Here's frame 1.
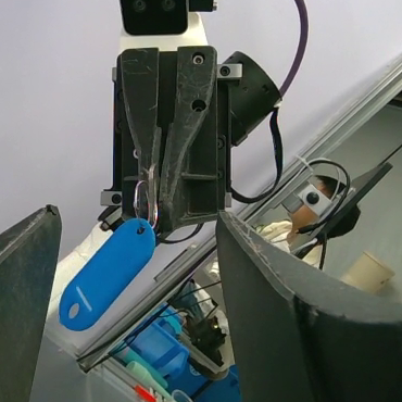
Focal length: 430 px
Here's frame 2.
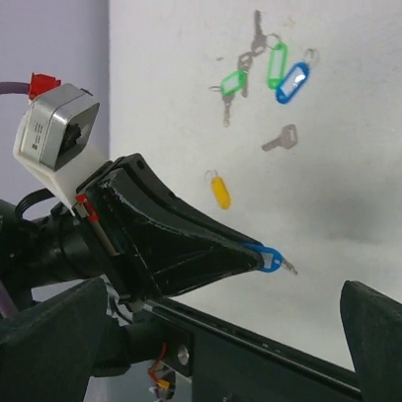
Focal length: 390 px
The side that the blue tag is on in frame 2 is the right.
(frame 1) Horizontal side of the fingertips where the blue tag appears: left
